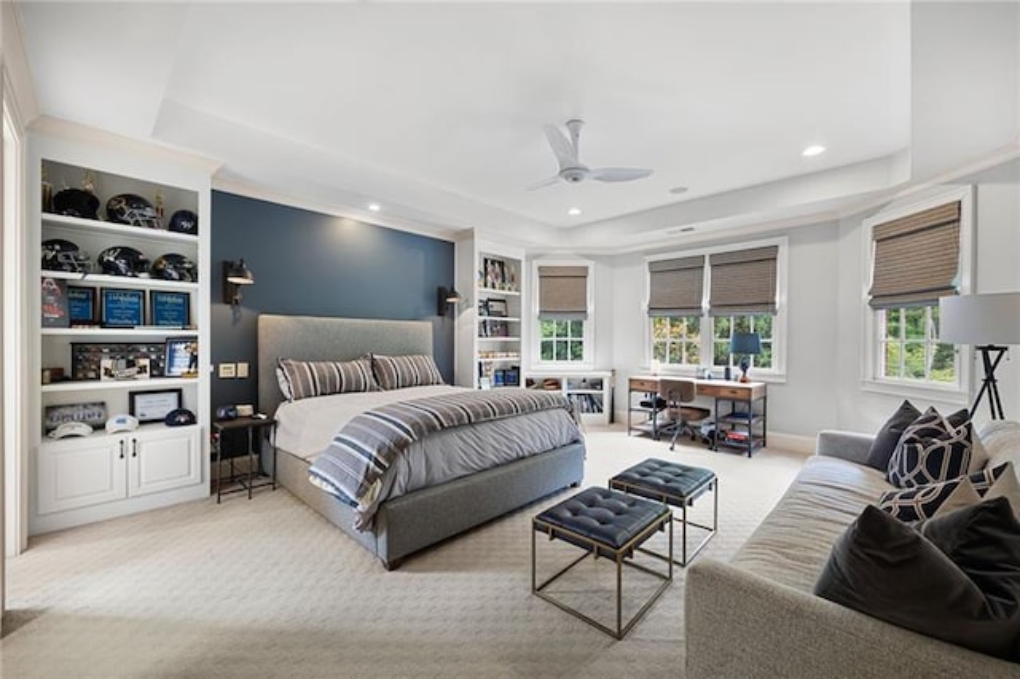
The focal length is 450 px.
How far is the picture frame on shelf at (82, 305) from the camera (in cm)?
306.1
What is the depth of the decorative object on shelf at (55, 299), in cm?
288.9
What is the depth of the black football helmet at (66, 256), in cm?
293.8
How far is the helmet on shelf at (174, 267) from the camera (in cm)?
335.8
